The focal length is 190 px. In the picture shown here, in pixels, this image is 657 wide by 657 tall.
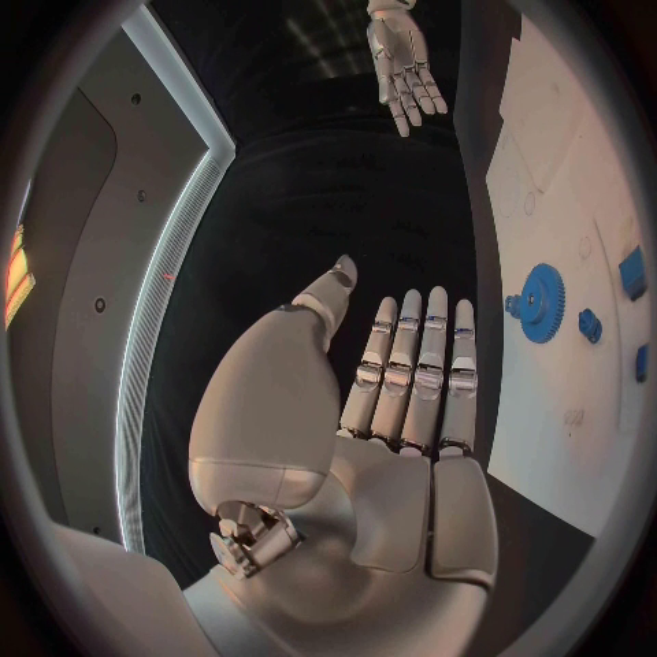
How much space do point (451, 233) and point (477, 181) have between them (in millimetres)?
258

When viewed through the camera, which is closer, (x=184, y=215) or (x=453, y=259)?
(x=453, y=259)

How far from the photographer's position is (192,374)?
2.647ft

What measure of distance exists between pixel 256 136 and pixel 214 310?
1011mm

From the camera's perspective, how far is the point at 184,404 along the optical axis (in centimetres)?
79.3

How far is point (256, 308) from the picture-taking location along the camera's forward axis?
2.464 feet

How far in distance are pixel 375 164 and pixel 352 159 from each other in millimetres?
117

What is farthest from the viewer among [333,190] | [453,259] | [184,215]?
[184,215]

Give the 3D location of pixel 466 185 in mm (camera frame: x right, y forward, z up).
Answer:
(537, 551, 460)

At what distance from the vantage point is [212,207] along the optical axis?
1.028 m

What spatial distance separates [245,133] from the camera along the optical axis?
96.7cm

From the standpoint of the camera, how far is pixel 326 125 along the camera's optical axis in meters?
0.818

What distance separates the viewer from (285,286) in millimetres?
723

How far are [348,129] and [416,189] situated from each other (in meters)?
0.494

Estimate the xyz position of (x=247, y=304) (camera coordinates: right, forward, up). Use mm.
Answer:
(-369, 771, 87)

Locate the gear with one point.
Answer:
[544, 303]

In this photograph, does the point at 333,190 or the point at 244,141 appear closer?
the point at 333,190

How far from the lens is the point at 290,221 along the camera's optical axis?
0.772 meters
